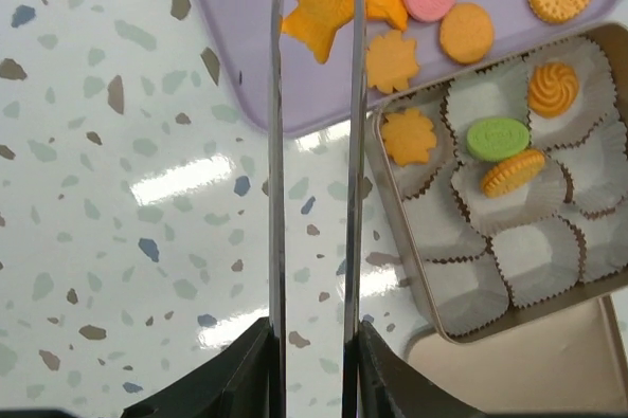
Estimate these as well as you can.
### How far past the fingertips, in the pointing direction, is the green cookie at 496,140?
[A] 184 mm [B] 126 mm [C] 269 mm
[A]

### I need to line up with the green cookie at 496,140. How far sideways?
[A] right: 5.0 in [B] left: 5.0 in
[A]

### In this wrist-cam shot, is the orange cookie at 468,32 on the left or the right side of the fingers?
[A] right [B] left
[A]

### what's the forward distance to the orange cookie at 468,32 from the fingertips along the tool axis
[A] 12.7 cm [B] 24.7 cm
[B]

